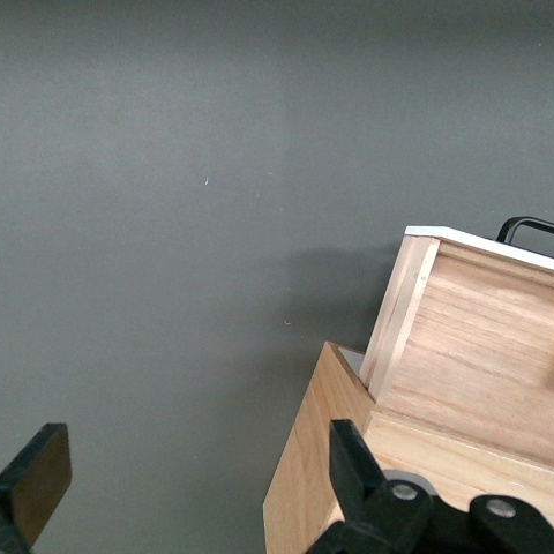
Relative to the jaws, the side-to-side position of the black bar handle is 26.9 centimeters right.
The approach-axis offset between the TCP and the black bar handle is 25.6 centimeters.
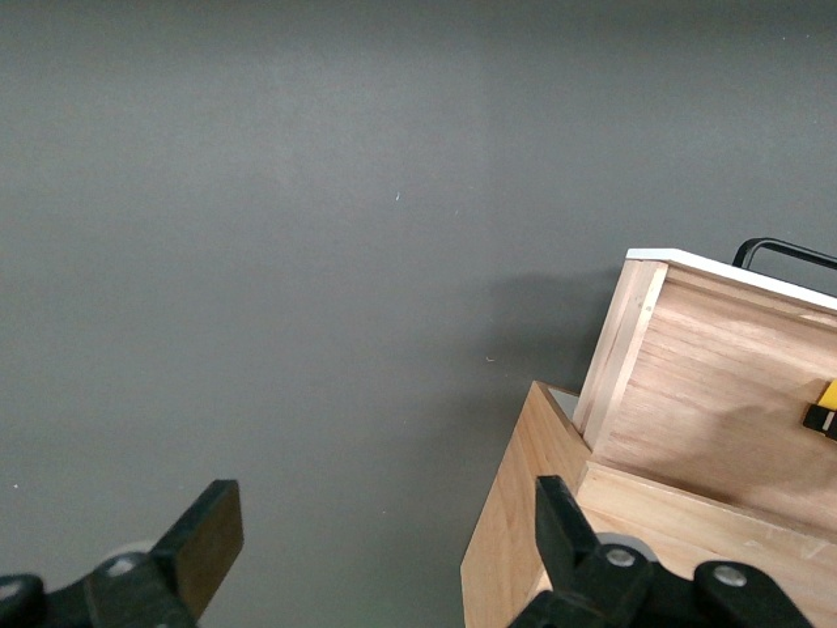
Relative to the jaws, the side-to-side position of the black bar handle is 29.1 centimeters right.
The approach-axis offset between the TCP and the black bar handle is 23.8 centimeters.
